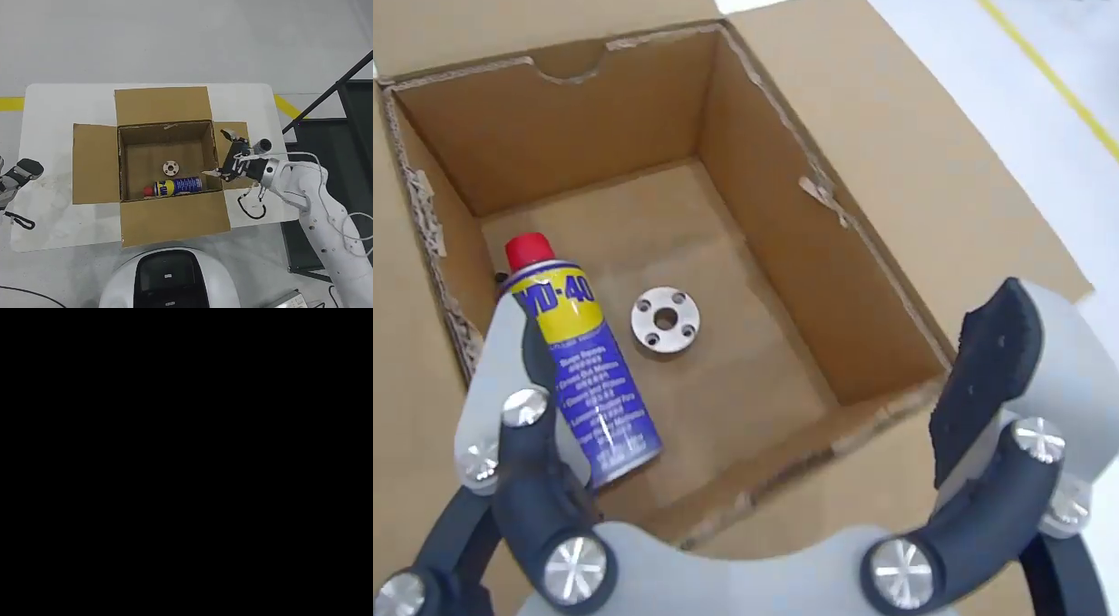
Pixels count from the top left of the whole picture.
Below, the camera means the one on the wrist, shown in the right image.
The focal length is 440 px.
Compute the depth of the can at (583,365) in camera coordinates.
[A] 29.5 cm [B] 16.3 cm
A
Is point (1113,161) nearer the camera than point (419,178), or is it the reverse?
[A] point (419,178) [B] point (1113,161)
A
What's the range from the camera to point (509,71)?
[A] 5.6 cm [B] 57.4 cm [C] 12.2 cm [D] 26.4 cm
D
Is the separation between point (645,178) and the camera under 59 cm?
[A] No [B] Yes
B
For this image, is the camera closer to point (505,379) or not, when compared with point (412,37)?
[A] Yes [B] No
A
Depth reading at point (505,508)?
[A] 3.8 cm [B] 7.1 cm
B
